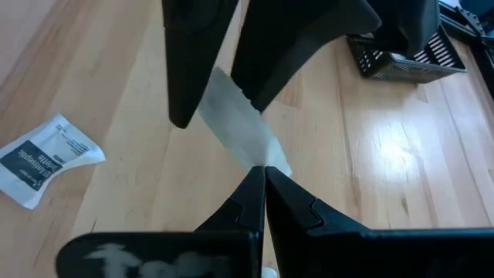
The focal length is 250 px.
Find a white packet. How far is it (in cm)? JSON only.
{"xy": [230, 116], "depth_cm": 10.9}
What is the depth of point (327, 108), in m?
0.292
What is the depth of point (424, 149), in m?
0.328
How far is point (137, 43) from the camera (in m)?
0.235
